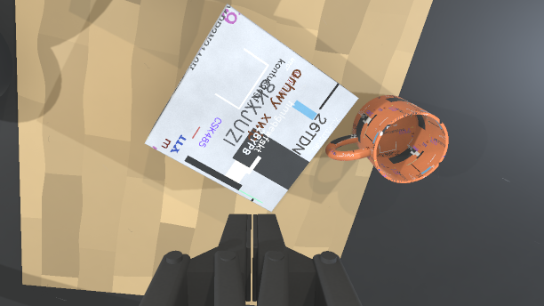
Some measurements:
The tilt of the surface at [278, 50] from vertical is 90°.
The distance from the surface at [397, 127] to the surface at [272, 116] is 16.1cm.
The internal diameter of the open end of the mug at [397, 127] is 7.1cm.
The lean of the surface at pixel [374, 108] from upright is 1°.
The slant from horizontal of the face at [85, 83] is 0°.
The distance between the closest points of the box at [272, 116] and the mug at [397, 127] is 1.7cm.
